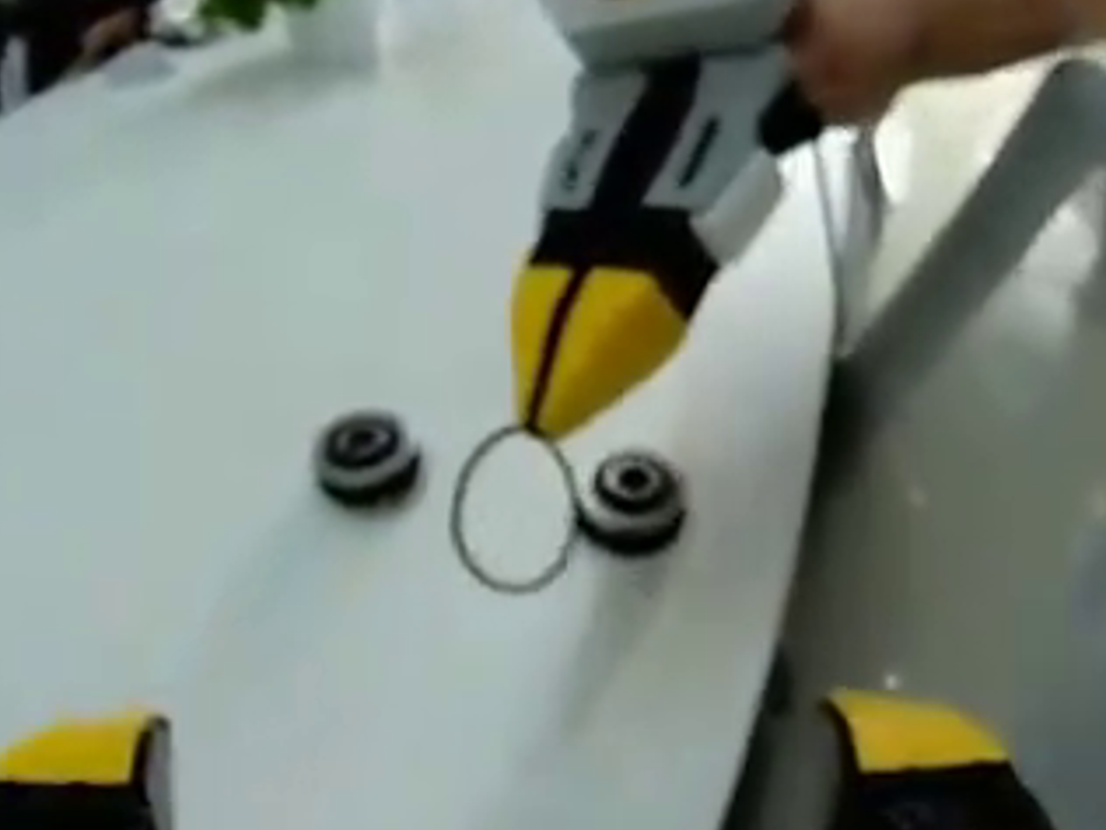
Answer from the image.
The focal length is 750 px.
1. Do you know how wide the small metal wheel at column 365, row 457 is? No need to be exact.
0.04 meters
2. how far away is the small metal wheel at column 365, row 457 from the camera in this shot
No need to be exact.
0.28 meters
